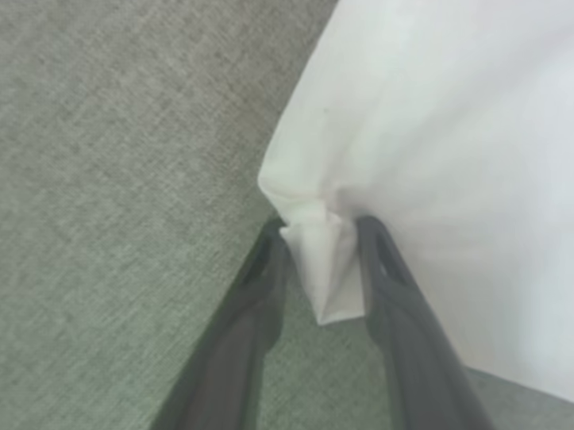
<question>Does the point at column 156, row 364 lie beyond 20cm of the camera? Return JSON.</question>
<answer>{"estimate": false}</answer>
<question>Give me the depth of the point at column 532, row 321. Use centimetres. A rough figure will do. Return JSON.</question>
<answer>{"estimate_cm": 10}</answer>
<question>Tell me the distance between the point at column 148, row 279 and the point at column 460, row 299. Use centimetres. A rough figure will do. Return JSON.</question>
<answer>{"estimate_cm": 8}</answer>
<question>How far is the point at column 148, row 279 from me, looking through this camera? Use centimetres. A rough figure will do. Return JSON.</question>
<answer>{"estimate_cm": 10}</answer>
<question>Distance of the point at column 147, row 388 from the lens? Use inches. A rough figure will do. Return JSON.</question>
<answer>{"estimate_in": 4}</answer>
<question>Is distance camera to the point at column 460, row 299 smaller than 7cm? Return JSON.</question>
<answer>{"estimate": false}</answer>
